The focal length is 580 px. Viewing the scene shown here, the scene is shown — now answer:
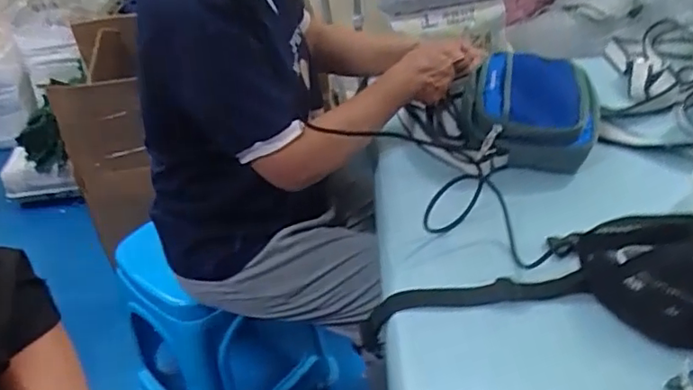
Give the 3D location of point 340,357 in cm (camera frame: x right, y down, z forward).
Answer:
(-1.4, 38.4, 138.2)

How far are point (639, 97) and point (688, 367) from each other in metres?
0.490

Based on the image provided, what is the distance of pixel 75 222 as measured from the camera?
201.1cm

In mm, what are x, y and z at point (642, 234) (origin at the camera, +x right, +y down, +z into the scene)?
(314, 42, 621)

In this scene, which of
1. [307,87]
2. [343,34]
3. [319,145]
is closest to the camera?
[319,145]

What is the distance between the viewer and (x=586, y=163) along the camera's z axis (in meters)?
0.779

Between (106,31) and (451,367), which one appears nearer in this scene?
(451,367)

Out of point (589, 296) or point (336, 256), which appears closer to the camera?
point (589, 296)

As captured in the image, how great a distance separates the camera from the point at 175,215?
92.9cm

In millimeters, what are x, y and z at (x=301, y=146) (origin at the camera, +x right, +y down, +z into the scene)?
(-55, -60, 722)

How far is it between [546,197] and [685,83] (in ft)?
1.164

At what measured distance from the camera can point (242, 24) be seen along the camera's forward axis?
777mm

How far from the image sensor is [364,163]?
40.99 inches

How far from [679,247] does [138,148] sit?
1048 mm

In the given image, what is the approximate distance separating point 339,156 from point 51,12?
1867 millimetres

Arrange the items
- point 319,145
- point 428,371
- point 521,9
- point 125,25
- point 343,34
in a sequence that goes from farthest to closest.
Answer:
point 521,9
point 125,25
point 343,34
point 319,145
point 428,371

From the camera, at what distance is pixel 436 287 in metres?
0.627

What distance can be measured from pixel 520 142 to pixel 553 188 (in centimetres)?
7.2

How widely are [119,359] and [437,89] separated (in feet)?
3.803

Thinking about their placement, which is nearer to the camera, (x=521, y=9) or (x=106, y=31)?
(x=106, y=31)

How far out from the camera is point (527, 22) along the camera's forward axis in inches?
75.51

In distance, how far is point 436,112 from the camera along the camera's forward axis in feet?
2.864

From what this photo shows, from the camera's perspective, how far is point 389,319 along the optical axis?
605 mm
